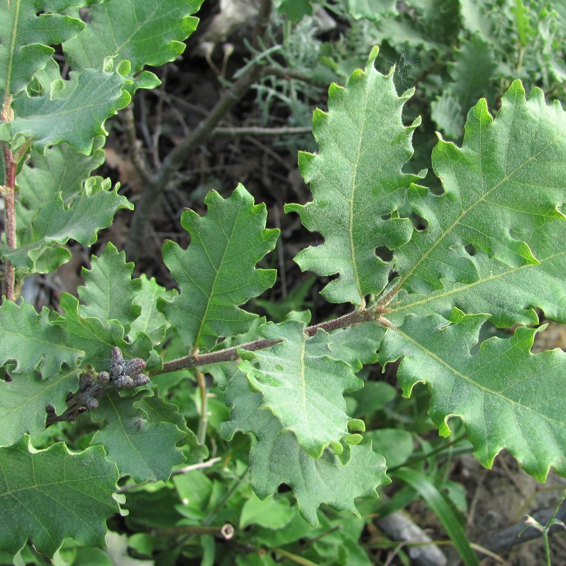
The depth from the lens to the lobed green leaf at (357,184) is 27 centimeters.
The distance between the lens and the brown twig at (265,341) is 28 centimeters.
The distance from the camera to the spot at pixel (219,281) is 28 centimeters.
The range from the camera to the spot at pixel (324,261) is 27 centimeters.
